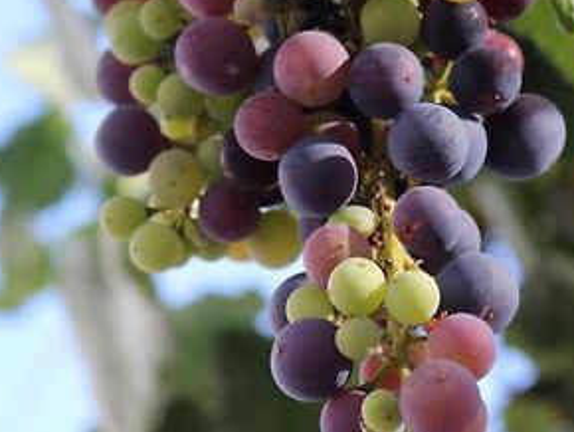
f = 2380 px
Does the purple grape at pixel (309, 361) stretch wider than 1 inch? Yes or no? no
Determine the distance from the purple grape at pixel (309, 361) to the unripe green grape at pixel (390, 18). Report lengths in inches. 2.6 inches
Not the length, the width: how wide is the grape at pixel (525, 137)? Report lengths in inches. 0.5 inches
